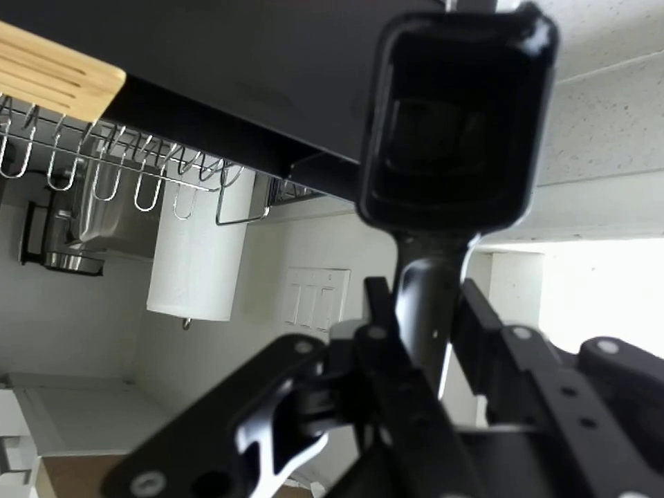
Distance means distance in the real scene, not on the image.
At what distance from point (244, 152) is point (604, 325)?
15.24 inches

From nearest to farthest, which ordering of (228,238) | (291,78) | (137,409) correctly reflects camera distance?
(291,78), (228,238), (137,409)

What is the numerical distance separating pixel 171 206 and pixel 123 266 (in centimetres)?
80.5

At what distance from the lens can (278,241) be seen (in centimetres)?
93.2

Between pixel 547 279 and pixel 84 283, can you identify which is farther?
pixel 84 283

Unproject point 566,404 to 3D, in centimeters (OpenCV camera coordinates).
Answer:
(4.3, 2.8, 9.3)

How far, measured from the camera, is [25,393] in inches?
41.29

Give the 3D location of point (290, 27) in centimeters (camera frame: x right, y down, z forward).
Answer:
(-1.8, -9.5, 21.7)

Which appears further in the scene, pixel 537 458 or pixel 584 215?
pixel 584 215

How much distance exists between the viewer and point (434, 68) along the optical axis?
0.124 metres

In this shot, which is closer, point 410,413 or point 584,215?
point 410,413

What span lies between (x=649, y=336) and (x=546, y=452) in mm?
430

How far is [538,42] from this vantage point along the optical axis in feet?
0.384

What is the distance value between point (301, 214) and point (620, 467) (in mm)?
816

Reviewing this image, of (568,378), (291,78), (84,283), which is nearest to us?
(568,378)

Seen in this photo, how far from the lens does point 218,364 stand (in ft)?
3.387

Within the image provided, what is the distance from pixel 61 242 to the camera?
4.082 ft

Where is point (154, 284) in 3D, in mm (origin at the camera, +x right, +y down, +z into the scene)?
(-255, 51, 726)

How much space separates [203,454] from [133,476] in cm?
1.1

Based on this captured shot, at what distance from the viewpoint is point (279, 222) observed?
940mm

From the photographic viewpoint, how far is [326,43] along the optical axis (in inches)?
8.96

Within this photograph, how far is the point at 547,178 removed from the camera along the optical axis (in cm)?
49.9

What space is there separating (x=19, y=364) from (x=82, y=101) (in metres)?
1.366
